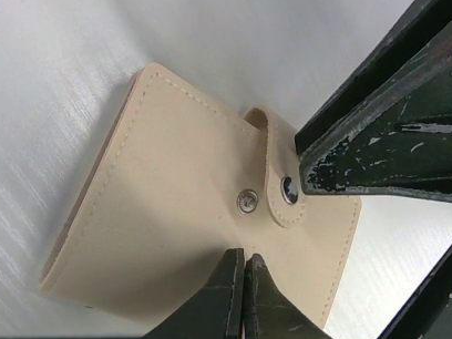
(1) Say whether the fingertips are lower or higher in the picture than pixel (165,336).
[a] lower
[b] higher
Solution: b
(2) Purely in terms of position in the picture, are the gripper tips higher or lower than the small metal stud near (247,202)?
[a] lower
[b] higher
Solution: a
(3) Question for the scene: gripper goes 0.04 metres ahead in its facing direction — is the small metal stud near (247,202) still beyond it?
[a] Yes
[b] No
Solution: b
